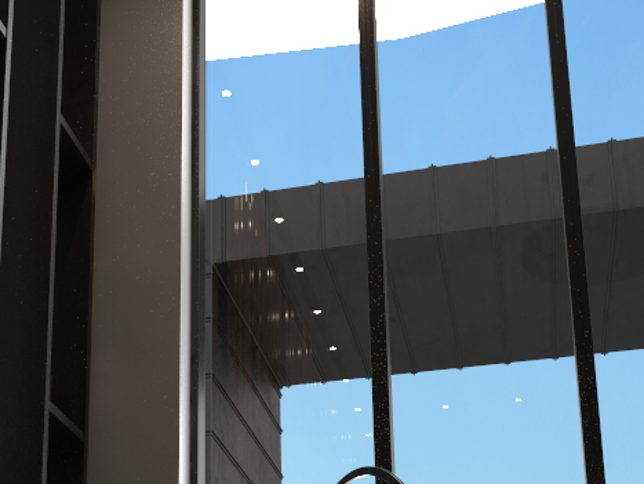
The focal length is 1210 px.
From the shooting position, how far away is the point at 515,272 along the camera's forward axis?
5536 millimetres

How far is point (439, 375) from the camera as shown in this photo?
5.36m

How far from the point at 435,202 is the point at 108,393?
1.73 m

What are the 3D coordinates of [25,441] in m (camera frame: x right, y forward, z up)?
(-1.18, 4.73, -0.77)

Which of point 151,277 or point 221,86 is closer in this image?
point 151,277

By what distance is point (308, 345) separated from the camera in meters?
5.55

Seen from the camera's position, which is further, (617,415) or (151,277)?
(151,277)

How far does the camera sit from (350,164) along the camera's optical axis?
5.96 meters

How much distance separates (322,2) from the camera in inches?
253

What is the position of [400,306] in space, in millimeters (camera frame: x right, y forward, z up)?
(353, 5555, -289)

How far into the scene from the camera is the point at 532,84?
5.97m

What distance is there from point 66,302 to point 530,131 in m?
2.24

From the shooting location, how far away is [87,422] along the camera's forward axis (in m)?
5.25

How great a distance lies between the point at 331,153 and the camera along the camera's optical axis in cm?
601

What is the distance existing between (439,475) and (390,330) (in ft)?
2.36

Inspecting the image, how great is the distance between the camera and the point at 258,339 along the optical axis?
221 inches

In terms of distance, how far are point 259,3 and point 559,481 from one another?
2.91 meters

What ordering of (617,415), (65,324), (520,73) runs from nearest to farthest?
(617,415) → (65,324) → (520,73)

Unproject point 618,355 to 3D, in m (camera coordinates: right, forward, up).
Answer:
(1.25, 5.26, -0.48)

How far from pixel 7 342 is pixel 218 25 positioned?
2237 mm

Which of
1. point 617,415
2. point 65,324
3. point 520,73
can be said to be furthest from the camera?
point 520,73

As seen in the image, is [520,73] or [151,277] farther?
[520,73]

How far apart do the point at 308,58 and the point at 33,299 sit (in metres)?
2.00
